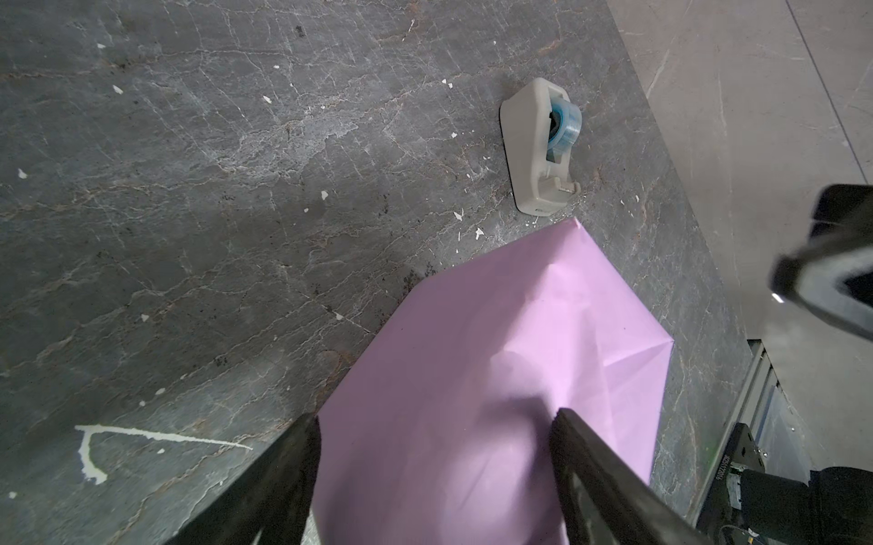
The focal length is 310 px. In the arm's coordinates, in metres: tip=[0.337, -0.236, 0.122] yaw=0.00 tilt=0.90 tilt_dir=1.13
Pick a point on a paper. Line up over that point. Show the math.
Paper: pixel (496, 377)
Going straight down, the gripper lands at: (433, 434)
Offset right in the picture ≈ 0.009 m
Offset up in the picture ≈ 0.015 m
Picture right, in the arm's axes = (cos(yaw), sin(yaw)) = (cos(0.00), sin(0.00)) = (1.000, 0.000)
Picture up, in the arm's axes = (-sin(yaw), cos(yaw)) = (0.000, 1.000)
Move = offset right · picture right + offset up · picture up = 0.009 · (1.000, 0.000) + 0.015 · (0.000, 1.000) = (0.009, 0.015) m
New position = tip + move = (0.337, -0.236) + (0.009, 0.015) = (0.346, -0.221) m
Length of the move = √(0.009² + 0.015²) = 0.017 m
Already lined up (within 0.02 m)? 0.017 < 0.02, so yes
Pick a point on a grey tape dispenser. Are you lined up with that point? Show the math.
Grey tape dispenser: pixel (538, 151)
Going straight down, the gripper lands at: (433, 434)
Offset right in the picture ≈ 0.153 m
Offset up in the picture ≈ 0.199 m
Picture right, in the arm's axes = (cos(yaw), sin(yaw)) = (cos(0.00), sin(0.00)) = (1.000, 0.000)
Picture up, in the arm's axes = (-sin(yaw), cos(yaw)) = (0.000, 1.000)
Move = offset right · picture right + offset up · picture up = 0.153 · (1.000, 0.000) + 0.199 · (0.000, 1.000) = (0.153, 0.199) m
New position = tip + move = (0.337, -0.236) + (0.153, 0.199) = (0.490, -0.037) m
Length of the move = √(0.153² + 0.199²) = 0.251 m
Lined up (within 0.02 m)? 0.251 ≥ 0.02, so no
